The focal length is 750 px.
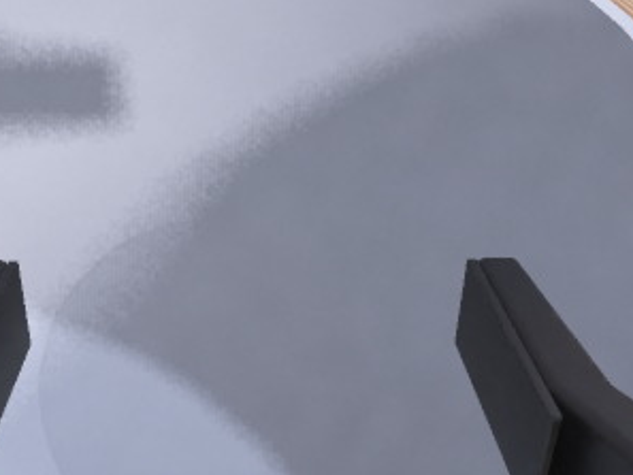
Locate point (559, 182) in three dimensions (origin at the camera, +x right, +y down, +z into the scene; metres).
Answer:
(0.052, -0.012, 0.167)

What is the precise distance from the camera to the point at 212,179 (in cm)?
19.3

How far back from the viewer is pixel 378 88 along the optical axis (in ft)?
0.598

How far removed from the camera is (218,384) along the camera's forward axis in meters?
0.179

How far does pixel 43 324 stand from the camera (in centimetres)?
17.7

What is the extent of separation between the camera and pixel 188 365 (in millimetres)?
179

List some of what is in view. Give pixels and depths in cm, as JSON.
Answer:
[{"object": "bowl", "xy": [222, 231], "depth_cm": 19.1}]

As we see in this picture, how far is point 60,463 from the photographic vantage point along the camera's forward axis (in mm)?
168

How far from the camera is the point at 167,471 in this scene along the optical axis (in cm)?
17.1

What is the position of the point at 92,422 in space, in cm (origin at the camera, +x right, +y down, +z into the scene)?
(-5.2, 4.3, 17.2)

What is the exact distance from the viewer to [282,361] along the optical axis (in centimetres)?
18.2
